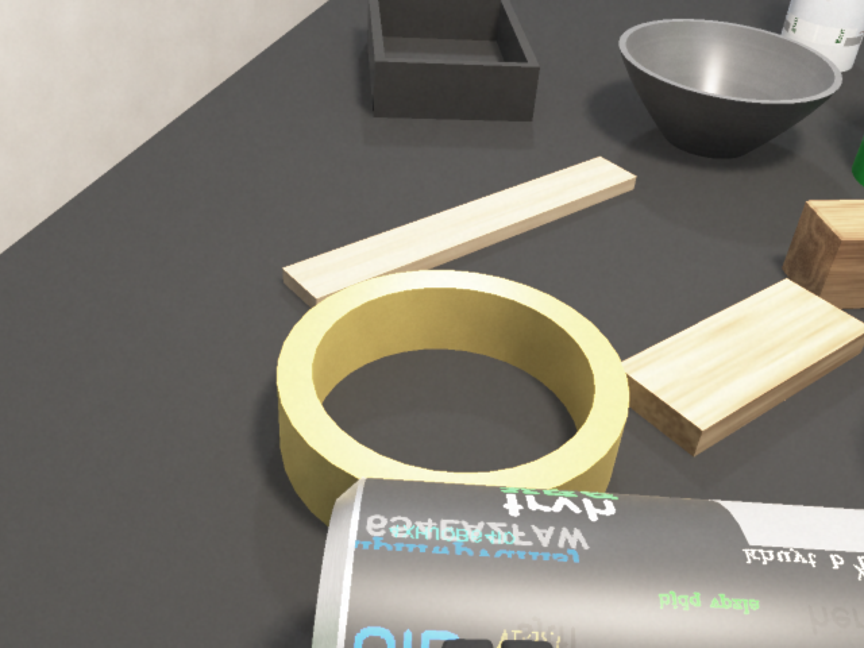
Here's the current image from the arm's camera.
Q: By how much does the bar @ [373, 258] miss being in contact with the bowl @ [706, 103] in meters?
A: 0.034
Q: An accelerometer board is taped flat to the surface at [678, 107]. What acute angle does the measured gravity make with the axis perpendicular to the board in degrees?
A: 57
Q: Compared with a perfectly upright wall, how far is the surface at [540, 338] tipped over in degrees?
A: 0
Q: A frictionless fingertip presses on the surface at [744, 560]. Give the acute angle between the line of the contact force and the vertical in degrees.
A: 4
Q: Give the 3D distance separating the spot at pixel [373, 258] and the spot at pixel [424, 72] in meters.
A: 0.131
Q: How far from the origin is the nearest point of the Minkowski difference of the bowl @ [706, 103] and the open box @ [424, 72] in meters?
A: 0.036
